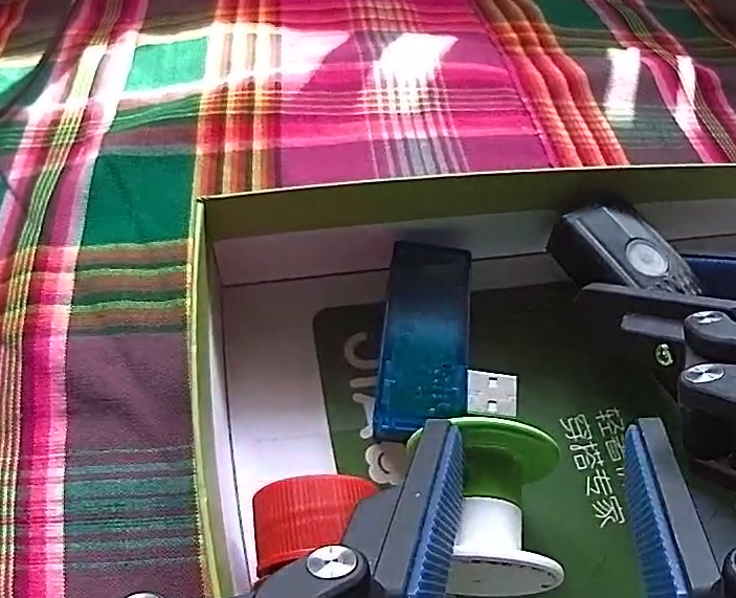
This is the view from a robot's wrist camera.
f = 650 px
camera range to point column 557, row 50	0.27 meters
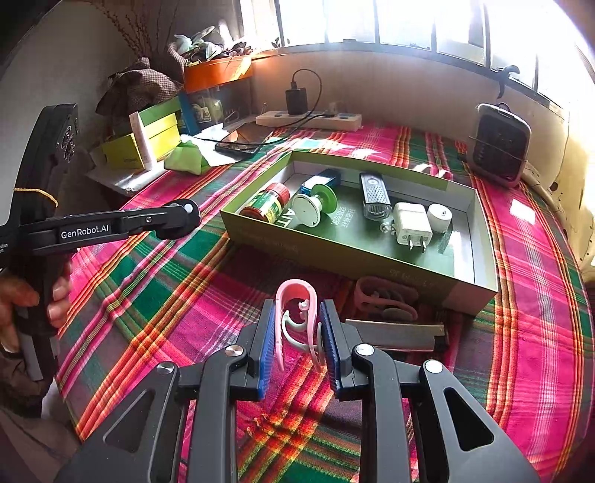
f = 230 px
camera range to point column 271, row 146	0.40 meters
